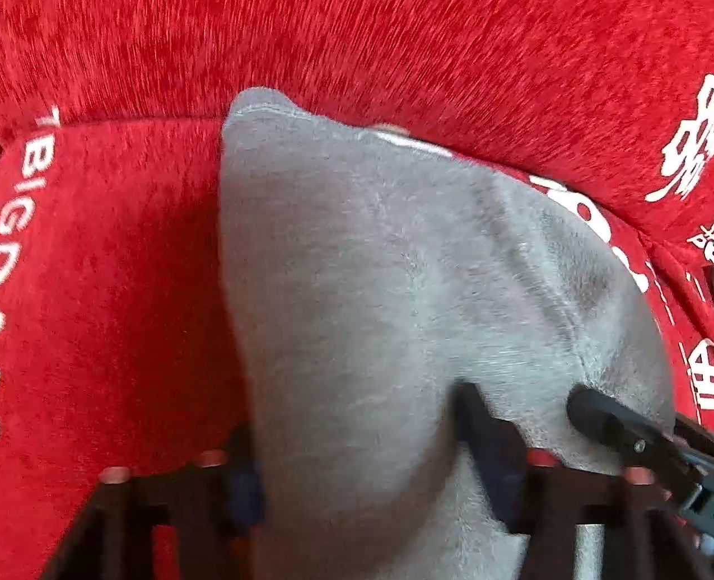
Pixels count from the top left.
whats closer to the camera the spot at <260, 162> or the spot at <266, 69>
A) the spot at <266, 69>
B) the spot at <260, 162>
B
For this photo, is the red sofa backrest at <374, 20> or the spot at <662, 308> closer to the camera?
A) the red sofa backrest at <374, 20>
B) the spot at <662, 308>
A
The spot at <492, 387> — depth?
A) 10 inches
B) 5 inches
B
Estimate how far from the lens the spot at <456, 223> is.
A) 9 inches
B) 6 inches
B
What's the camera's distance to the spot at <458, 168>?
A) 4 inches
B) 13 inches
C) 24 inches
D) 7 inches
D
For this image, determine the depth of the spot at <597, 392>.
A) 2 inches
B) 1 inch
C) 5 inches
C
